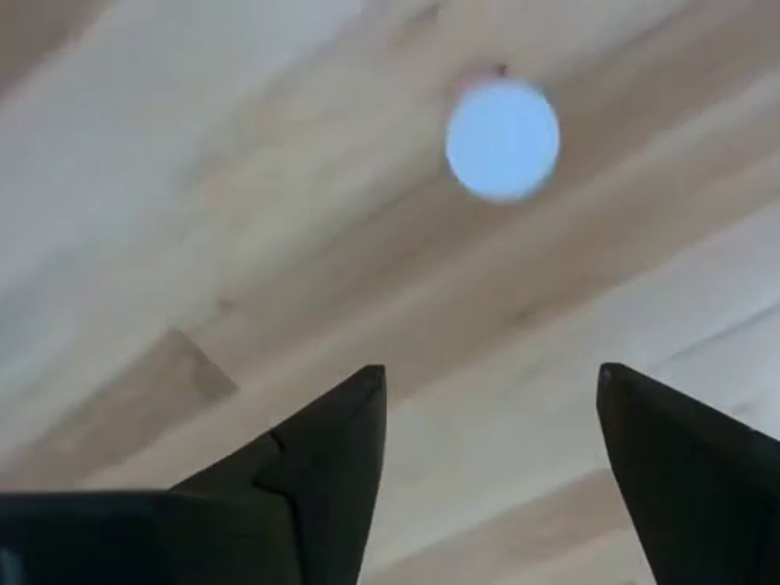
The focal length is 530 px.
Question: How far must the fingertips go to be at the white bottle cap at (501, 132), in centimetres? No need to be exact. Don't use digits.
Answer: six centimetres

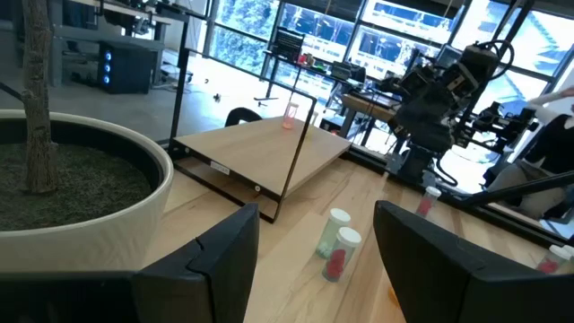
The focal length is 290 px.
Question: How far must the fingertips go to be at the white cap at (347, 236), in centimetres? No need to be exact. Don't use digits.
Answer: twenty-three centimetres

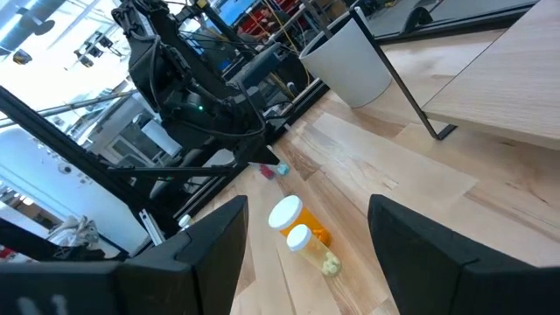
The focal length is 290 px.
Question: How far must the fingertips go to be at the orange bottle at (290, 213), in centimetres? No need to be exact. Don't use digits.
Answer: twenty centimetres

